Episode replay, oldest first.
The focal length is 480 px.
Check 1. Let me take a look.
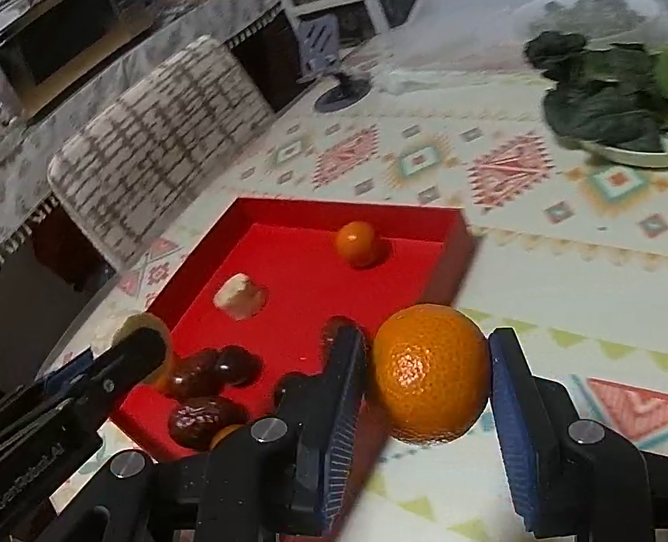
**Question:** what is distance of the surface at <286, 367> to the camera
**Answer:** 12.4 inches

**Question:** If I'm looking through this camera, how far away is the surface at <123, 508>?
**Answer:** 2.6 inches

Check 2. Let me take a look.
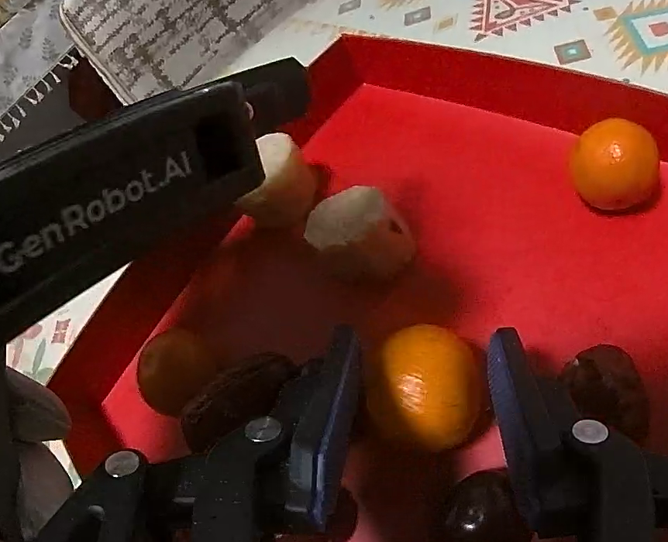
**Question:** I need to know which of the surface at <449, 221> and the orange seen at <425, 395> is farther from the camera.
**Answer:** The surface at <449, 221>

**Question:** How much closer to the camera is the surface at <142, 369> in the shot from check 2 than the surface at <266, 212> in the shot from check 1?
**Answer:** 10.1 inches

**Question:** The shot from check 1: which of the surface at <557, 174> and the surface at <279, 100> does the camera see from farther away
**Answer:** The surface at <279, 100>

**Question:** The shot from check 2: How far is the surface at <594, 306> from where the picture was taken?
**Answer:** 5.3 inches

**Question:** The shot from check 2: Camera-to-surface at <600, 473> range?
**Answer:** 2.5 inches

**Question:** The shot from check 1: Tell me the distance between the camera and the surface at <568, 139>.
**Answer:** 13.8 inches

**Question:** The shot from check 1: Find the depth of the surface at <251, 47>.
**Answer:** 58.2 inches

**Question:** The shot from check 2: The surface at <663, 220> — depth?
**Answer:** 5.3 inches

